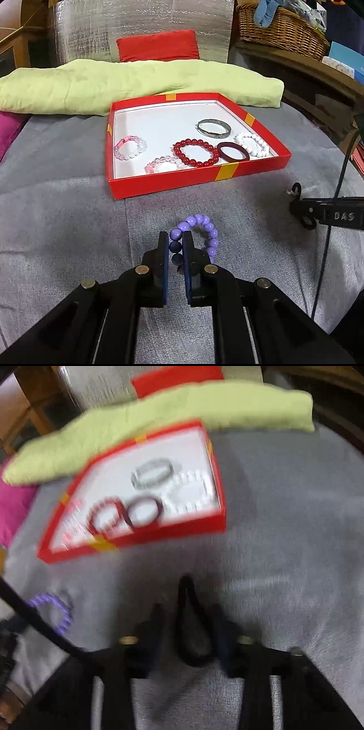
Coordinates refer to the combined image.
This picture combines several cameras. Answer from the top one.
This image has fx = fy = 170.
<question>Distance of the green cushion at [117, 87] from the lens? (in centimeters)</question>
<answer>32.6 cm.</answer>
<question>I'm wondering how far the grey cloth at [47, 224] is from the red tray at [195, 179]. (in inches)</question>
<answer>7.4 in.</answer>
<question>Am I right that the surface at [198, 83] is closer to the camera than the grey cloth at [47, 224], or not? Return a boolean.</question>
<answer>False</answer>
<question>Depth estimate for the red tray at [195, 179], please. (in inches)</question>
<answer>7.9 in.</answer>
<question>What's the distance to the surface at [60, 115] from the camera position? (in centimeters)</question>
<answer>33.1 cm.</answer>
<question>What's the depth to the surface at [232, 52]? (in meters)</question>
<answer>0.825 m.</answer>
